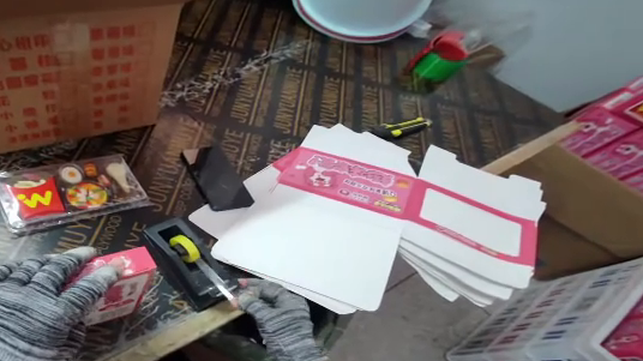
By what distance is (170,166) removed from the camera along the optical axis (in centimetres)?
58.9

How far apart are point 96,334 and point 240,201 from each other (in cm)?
33.4

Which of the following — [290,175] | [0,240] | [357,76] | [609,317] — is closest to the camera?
[0,240]

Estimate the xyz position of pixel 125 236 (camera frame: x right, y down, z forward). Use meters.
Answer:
(-0.250, 0.089, 0.464)

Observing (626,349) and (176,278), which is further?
(626,349)

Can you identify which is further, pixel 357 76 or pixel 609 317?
pixel 609 317

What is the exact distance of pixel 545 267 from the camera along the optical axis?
171.1 cm

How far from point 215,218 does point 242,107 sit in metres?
0.331

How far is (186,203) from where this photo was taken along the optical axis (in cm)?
55.2

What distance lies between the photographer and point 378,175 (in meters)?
0.731

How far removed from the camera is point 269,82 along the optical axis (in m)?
0.857

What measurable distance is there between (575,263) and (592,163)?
45.0 centimetres

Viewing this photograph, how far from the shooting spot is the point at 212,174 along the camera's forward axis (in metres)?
0.614

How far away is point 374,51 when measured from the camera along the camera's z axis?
3.614ft

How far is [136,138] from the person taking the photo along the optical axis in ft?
1.971

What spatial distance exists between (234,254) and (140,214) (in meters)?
0.153

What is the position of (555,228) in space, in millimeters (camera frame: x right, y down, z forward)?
(720, 236, 1647)

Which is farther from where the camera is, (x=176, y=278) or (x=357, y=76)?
(x=357, y=76)

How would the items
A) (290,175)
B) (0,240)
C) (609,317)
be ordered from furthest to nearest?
(609,317) → (290,175) → (0,240)

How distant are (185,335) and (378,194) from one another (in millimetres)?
426

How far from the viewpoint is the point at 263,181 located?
2.091 feet

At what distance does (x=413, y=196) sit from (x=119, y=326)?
0.521 m

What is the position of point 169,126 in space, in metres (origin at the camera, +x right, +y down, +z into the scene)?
(-0.249, -0.131, 0.651)
